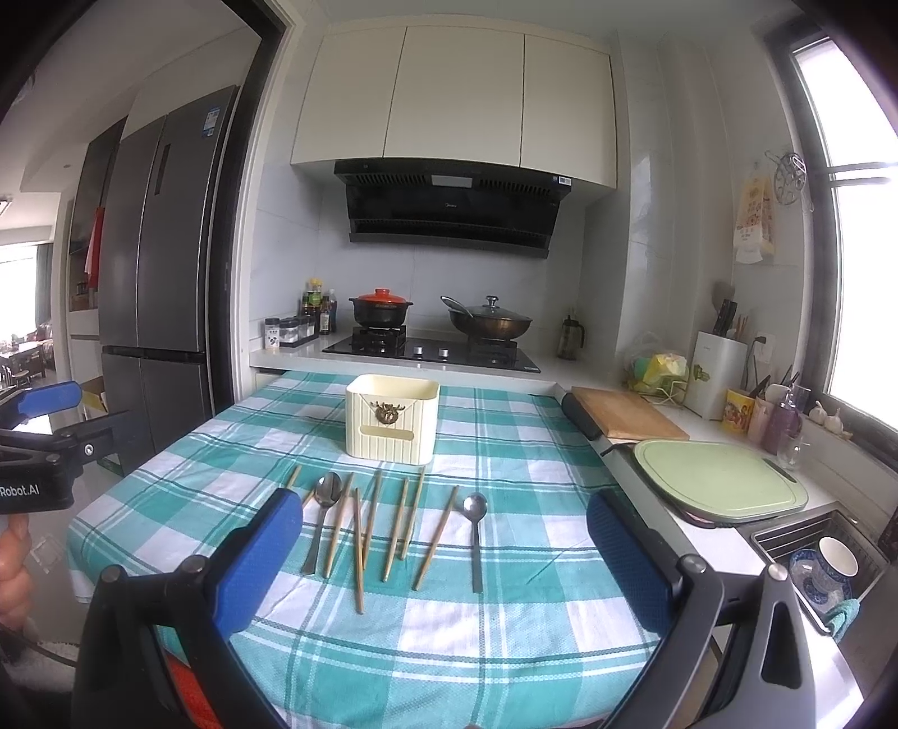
**If both were identical tools, which would look larger to this wrist camera, the stove at (x=366, y=342) or the metal spoon at (x=329, y=484)?**
the metal spoon

**The green board at (x=722, y=481) sits toward which compass direction, west or east, if this photo was taken with the camera level and looking south?**
west

